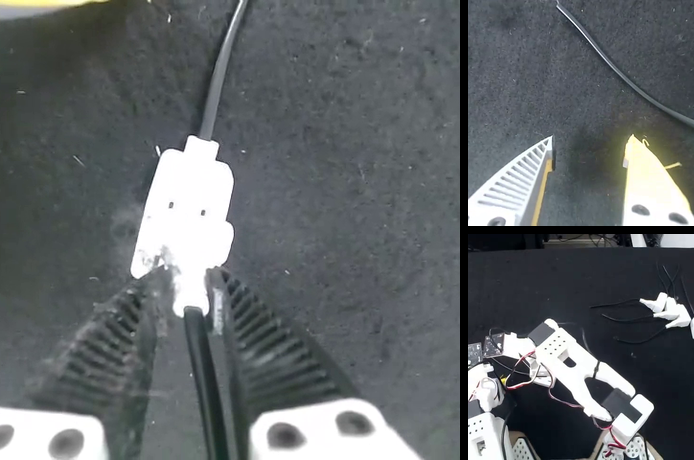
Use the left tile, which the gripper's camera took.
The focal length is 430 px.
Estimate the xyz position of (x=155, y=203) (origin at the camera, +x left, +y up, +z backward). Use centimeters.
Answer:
(2.6, 0.9, -15.3)

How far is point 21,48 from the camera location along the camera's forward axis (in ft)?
0.468

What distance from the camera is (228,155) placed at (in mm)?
164

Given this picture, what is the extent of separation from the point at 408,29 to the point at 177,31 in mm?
79

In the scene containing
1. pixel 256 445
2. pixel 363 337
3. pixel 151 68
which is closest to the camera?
pixel 256 445

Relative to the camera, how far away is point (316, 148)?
0.544 ft

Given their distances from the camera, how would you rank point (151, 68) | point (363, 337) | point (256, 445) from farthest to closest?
point (363, 337) → point (151, 68) → point (256, 445)

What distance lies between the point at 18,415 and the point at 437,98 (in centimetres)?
16.3

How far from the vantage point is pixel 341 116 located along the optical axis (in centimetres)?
16.2

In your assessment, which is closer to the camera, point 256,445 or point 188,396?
point 256,445

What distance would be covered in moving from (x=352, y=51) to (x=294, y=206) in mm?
59

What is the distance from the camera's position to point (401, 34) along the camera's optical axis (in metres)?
0.151

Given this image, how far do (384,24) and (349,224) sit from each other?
0.074 meters

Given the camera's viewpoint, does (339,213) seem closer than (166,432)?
Yes

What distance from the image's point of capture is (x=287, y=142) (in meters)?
0.164

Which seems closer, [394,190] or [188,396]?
[394,190]

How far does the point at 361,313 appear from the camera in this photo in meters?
0.198

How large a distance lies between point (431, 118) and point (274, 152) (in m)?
0.059

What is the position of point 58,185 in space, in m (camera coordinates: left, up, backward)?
(0.065, 0.017, -0.162)

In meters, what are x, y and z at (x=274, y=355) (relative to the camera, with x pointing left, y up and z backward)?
(-0.009, -0.027, -0.094)

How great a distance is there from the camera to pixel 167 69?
14.9 centimetres

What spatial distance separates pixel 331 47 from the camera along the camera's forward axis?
151mm

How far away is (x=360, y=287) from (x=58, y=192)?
0.131 meters
